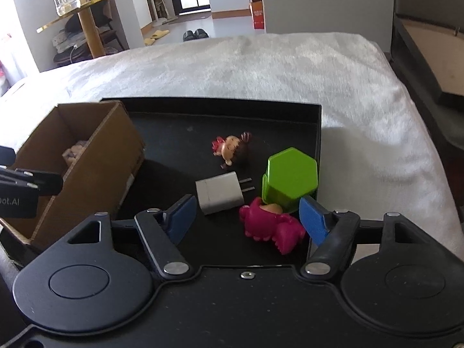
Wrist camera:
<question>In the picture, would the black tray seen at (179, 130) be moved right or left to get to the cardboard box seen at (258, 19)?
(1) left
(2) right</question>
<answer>2</answer>
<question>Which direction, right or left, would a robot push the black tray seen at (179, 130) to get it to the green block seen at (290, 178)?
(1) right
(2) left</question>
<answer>1</answer>
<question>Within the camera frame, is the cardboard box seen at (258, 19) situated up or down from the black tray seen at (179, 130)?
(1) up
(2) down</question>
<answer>1</answer>
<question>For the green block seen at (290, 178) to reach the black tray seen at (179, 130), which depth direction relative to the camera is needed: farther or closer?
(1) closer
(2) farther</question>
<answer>2</answer>
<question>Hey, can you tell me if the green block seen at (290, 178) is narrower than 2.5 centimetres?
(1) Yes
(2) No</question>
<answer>2</answer>
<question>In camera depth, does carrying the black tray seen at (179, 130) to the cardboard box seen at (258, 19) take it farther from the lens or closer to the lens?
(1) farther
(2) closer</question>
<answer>1</answer>
